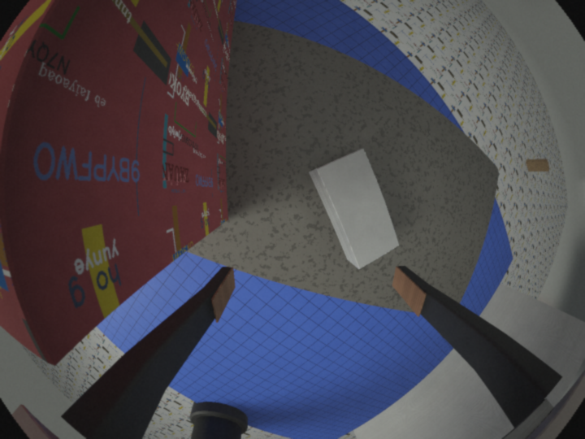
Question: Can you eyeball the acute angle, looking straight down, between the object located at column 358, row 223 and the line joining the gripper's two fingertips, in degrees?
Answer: 64

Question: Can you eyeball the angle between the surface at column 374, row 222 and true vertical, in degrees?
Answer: 90

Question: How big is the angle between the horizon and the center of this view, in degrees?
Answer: 80

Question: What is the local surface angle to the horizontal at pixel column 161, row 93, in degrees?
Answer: 90

